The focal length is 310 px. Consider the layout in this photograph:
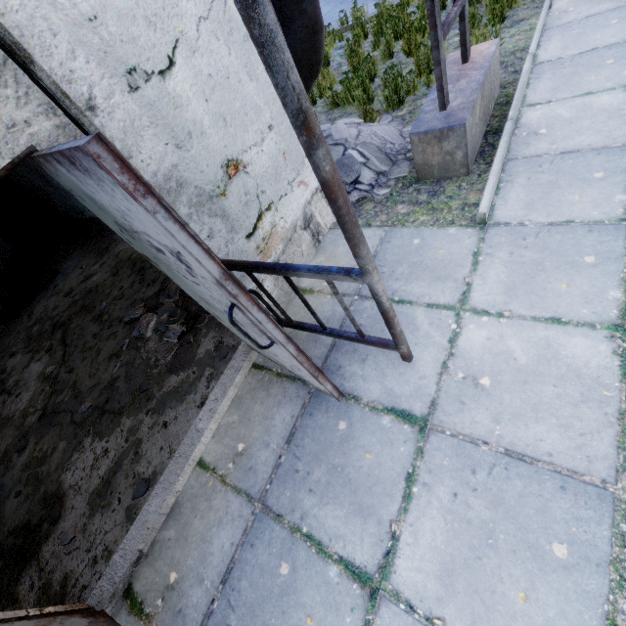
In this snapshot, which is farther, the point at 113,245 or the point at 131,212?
the point at 113,245

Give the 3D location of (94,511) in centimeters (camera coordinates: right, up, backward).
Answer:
(-204, -184, -291)

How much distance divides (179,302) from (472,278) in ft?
11.7

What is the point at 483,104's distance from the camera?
3.52 metres

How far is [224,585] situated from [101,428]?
2305mm

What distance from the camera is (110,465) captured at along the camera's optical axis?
3162mm

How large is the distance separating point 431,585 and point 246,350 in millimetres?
2321

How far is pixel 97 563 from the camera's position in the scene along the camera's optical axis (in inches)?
102

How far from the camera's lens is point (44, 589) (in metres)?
2.67

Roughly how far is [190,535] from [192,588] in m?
0.33

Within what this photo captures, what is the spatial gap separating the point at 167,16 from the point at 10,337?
706 cm

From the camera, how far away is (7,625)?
73.5 inches

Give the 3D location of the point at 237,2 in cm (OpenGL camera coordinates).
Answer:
(-22, 90, -90)

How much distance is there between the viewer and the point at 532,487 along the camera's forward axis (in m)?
1.80

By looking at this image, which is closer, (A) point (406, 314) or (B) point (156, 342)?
(A) point (406, 314)

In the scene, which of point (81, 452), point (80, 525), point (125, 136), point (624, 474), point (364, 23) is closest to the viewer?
point (624, 474)

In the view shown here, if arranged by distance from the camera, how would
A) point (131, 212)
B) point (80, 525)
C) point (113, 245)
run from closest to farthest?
point (131, 212)
point (80, 525)
point (113, 245)

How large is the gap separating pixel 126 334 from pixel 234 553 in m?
3.36

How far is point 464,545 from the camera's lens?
178 cm

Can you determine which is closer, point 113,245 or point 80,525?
point 80,525

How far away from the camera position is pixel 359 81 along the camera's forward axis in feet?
19.0

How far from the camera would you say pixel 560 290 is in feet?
7.73

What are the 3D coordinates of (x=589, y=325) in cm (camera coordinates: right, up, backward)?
(189, -8, -214)
